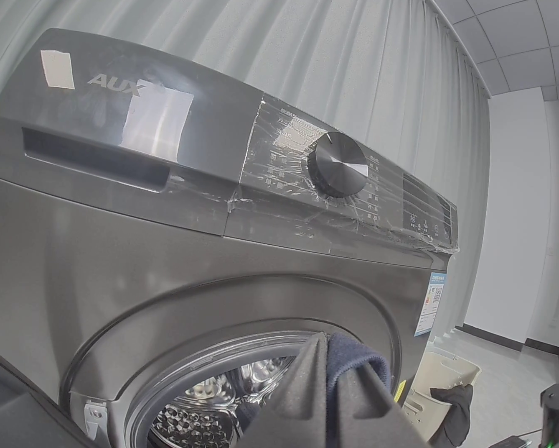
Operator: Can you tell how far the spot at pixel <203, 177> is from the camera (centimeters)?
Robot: Roughly 14.6 centimeters
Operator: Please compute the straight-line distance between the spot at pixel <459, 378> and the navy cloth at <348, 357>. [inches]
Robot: Roughly 39.8 inches
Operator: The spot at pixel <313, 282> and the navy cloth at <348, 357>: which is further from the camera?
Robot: The spot at pixel <313, 282>
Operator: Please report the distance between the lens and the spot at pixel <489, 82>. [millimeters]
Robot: Roughly 1553 millimeters
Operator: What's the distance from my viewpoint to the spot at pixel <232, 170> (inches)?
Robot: Roughly 6.0 inches
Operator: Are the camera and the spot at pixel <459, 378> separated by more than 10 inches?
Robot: Yes
